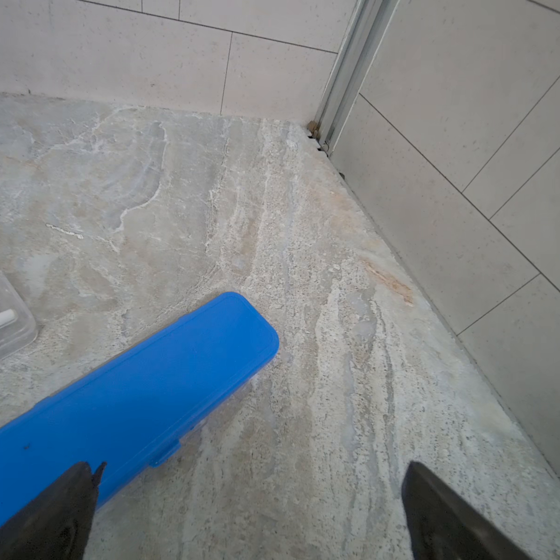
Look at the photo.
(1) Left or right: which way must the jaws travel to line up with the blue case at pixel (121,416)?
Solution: left
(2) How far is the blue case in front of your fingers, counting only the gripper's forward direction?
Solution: 4.4cm
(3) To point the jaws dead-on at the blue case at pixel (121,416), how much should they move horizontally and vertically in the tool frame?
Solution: 5.9cm to the left, then 2.6cm down
